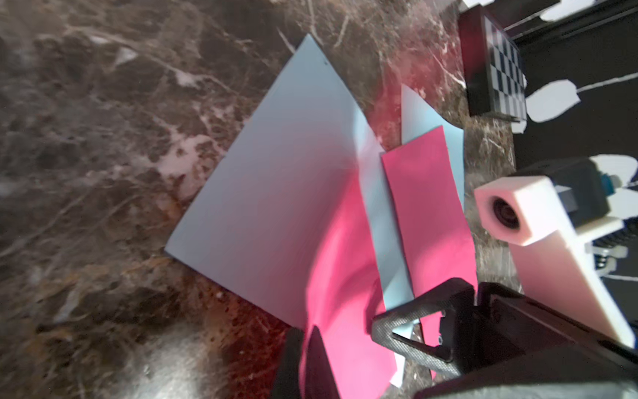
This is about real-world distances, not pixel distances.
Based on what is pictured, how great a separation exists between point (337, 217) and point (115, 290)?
124 mm

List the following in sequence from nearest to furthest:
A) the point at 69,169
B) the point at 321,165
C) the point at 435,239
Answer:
1. the point at 69,169
2. the point at 321,165
3. the point at 435,239

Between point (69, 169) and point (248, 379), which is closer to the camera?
point (69, 169)

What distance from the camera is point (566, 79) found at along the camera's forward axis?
0.600 metres

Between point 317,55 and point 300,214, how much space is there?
0.335ft

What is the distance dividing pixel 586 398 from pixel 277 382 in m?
0.109

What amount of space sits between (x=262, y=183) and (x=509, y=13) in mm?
661

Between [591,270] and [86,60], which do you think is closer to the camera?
[86,60]

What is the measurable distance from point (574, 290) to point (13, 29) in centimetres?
25.2

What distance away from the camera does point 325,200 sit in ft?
0.543

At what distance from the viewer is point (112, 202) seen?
0.087 metres

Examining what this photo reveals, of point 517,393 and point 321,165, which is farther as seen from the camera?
point 321,165

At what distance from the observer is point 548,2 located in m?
0.511

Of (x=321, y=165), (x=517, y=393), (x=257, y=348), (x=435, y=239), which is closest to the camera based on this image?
(x=517, y=393)

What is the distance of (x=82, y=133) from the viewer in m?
0.082

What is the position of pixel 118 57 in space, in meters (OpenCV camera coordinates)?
(-0.079, -0.052, 0.090)

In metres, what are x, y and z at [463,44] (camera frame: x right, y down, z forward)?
(0.211, -0.214, 0.383)

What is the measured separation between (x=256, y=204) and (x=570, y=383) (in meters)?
0.138

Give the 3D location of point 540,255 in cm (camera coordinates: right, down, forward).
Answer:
(11.9, 2.9, 14.7)

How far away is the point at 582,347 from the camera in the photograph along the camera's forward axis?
10.4cm

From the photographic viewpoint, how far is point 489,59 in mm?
378

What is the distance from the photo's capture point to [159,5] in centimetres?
10.1

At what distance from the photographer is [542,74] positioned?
62.6cm
